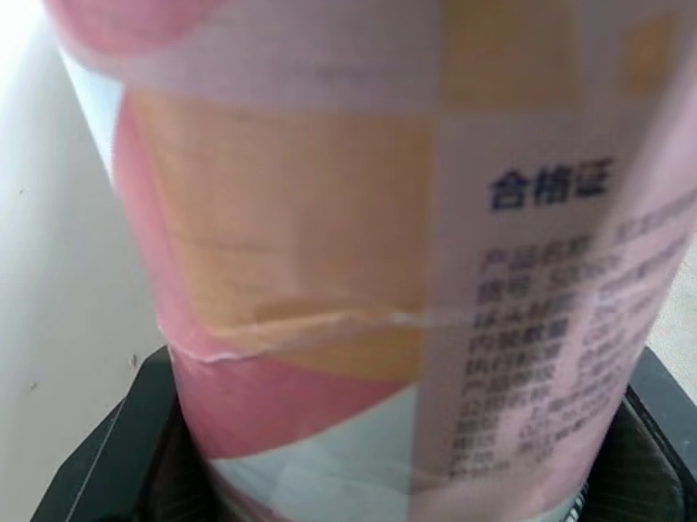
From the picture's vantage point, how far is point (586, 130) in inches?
1.77

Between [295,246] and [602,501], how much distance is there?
0.052 meters

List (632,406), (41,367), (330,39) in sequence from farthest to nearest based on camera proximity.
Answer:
(41,367) → (632,406) → (330,39)

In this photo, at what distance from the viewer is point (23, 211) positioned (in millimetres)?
171

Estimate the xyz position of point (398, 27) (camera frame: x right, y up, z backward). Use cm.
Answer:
(0.4, 1.7, -4.1)

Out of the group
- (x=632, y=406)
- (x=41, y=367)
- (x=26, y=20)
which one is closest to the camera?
(x=632, y=406)

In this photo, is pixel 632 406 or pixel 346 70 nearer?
pixel 346 70

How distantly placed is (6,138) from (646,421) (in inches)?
7.88

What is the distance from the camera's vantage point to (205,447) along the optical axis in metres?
0.063

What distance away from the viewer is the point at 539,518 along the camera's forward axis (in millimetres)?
61

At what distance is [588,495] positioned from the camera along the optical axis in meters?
0.072

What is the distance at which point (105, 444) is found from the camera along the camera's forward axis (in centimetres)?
6.2

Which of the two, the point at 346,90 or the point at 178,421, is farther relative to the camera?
the point at 178,421

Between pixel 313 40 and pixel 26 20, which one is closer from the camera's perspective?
pixel 313 40

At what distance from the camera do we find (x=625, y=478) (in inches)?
2.54

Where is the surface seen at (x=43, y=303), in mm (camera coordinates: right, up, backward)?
(-86, -12, -156)

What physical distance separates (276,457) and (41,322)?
0.125 meters

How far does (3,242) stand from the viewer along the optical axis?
167 millimetres

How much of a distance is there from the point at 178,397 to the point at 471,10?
5.1cm

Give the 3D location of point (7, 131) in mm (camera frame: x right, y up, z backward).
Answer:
(-113, 43, -186)

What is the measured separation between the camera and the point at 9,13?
210 millimetres

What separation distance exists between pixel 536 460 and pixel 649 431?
0.015 m

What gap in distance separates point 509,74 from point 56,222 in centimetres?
16.0
